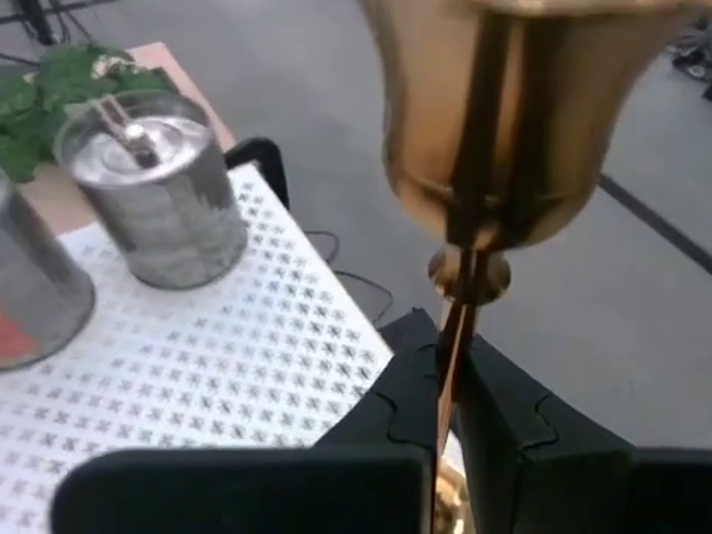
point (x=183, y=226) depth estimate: 26.5 cm
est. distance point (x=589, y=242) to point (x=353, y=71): 125.6 cm
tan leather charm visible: no
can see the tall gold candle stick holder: yes
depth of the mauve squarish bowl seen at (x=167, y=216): no mauve squarish bowl visible
